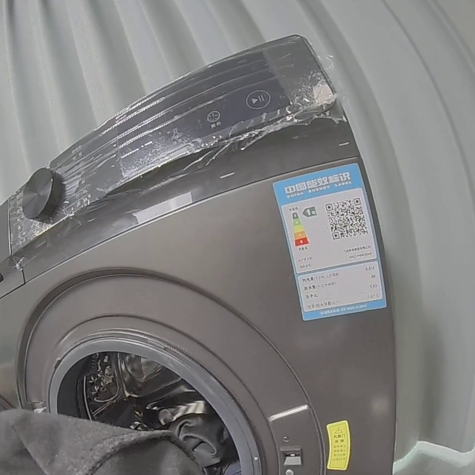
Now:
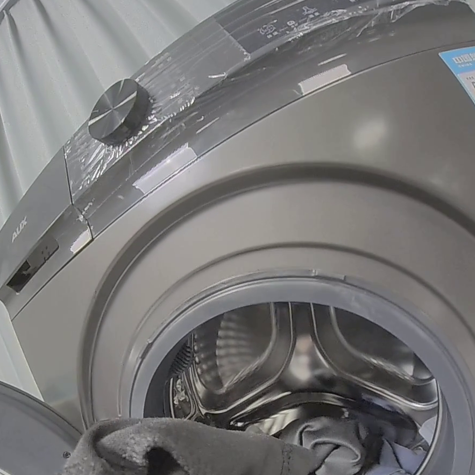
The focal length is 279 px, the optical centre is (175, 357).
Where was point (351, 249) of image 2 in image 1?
[174, 329]
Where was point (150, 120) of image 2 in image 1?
[62, 209]
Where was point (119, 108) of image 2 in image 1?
[41, 196]
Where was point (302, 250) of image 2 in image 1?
[146, 323]
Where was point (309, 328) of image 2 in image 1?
hidden
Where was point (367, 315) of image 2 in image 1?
[180, 372]
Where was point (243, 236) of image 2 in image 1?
[113, 307]
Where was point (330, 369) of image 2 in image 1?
hidden
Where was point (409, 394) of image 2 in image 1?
hidden
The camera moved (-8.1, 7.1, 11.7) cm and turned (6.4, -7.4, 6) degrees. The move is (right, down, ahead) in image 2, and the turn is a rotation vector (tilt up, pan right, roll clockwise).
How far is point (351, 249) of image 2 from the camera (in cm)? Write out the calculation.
In image 1: (174, 329)
Lens distortion: too large to triangulate
Estimated depth ≈ 15.6 cm
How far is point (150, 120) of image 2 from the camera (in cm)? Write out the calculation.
In image 1: (62, 209)
Lens distortion: too large to triangulate
Estimated depth ≈ 17.8 cm
